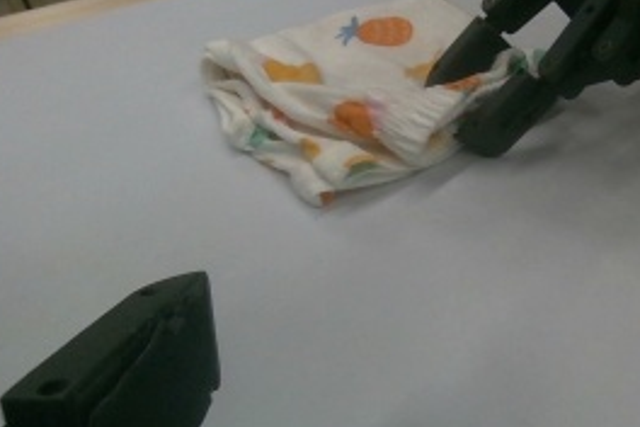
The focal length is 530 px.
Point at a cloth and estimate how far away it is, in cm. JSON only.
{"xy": [330, 110], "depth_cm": 21.6}
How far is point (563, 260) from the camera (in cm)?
19.2
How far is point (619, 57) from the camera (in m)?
0.187
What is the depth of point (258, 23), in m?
0.331
